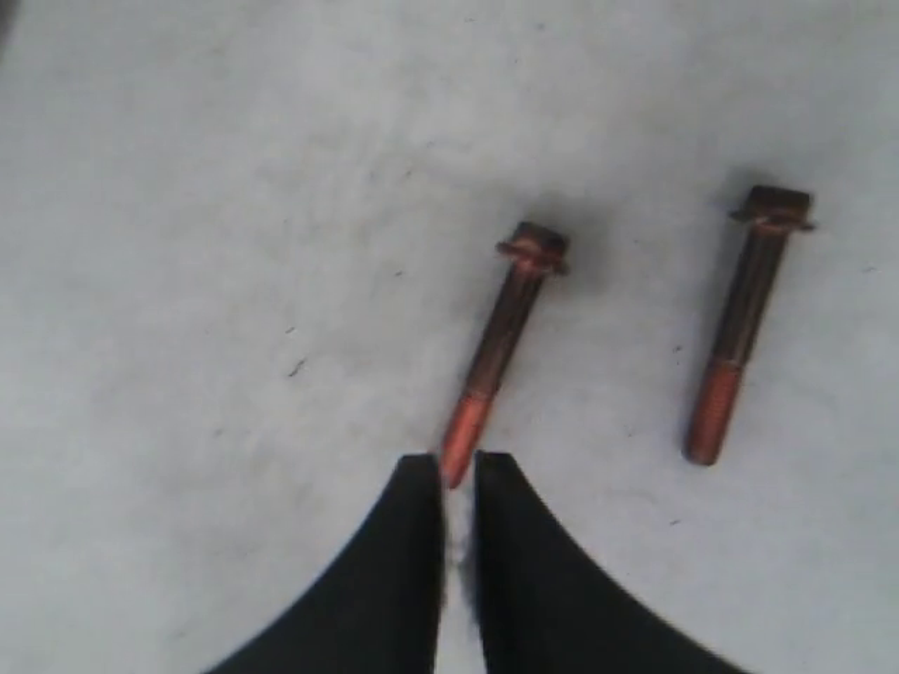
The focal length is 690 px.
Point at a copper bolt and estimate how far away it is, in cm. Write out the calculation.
Pixel: (776, 211)
Edges: (691, 420), (785, 190)
Span in pixels = √((785 - 691)² + (420 - 190)²) = 248 px
Real span ≈ 6.6 cm
Distance from the camera = focal length · real span / span in pixels = 690 · 6.6 / 248 = 18.4 cm
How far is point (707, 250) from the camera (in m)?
0.191
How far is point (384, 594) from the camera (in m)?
0.074
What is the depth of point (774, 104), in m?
0.185
